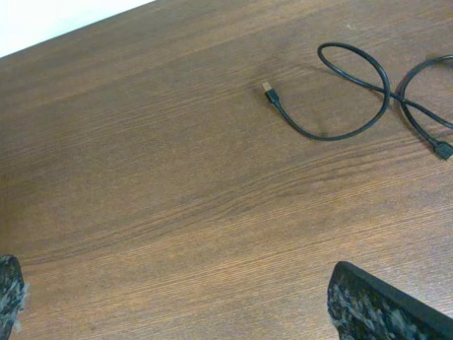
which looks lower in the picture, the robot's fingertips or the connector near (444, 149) the robot's fingertips
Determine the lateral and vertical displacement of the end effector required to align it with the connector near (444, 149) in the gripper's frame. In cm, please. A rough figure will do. right: 33, down: 8
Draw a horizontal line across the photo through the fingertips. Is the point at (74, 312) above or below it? below
